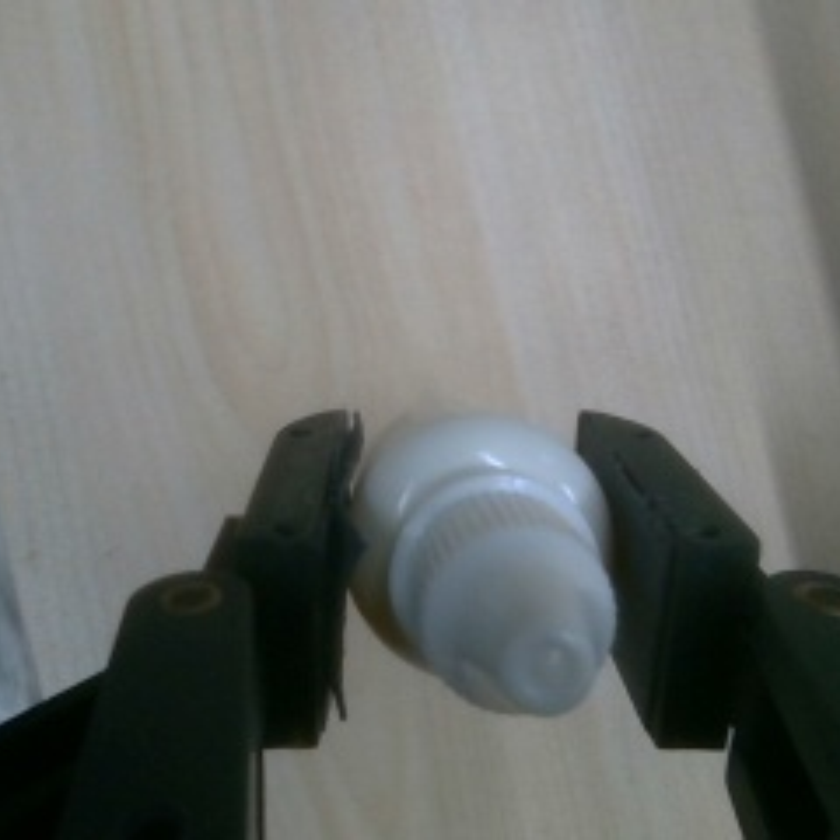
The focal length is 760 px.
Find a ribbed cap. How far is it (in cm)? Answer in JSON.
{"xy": [484, 572], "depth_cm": 7.2}
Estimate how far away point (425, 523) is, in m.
0.080
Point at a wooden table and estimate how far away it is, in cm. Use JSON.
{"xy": [351, 211], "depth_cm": 15.2}
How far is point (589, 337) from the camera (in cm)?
15.5
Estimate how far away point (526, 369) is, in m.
0.155
